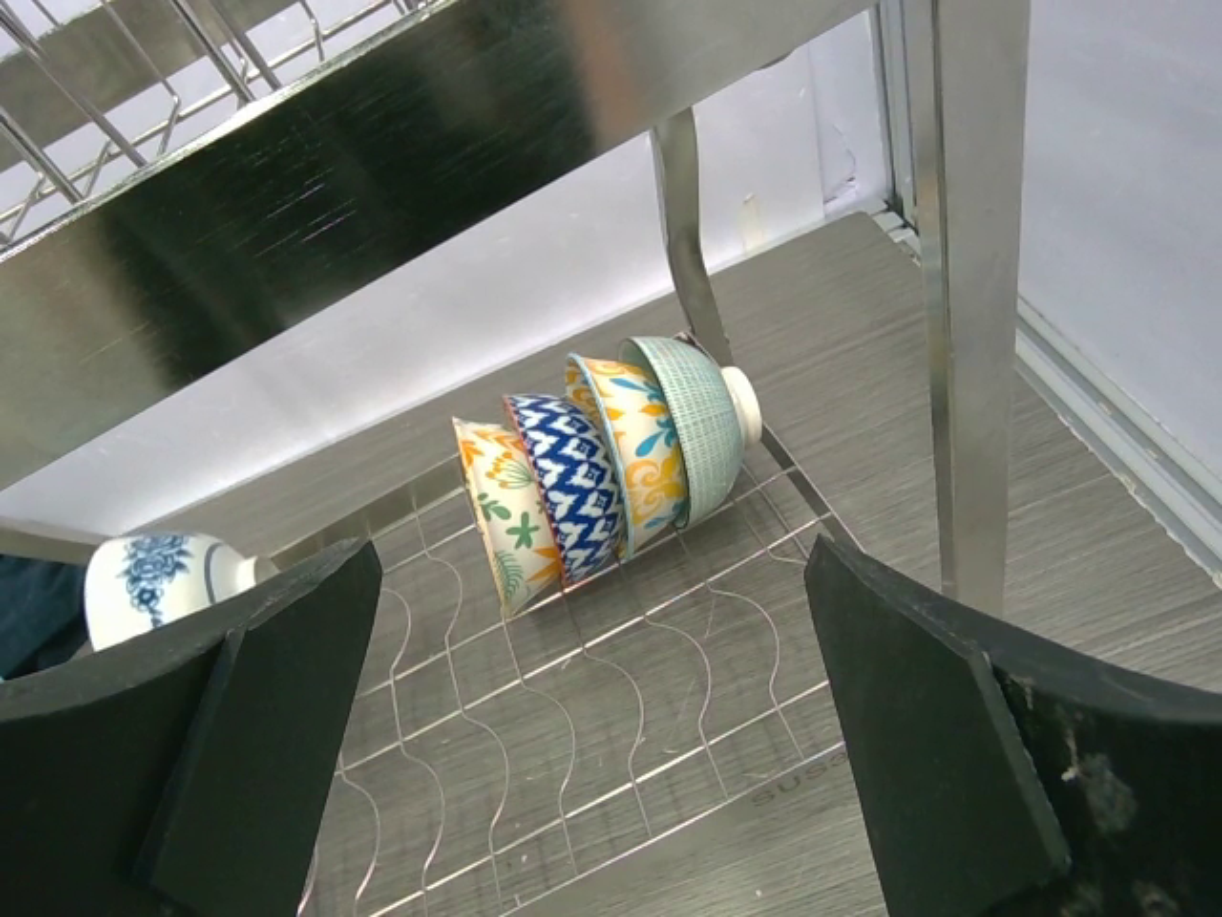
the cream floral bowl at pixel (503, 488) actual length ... 9.6cm
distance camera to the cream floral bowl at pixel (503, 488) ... 37.8cm
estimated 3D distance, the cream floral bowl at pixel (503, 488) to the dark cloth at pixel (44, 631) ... 50.7cm
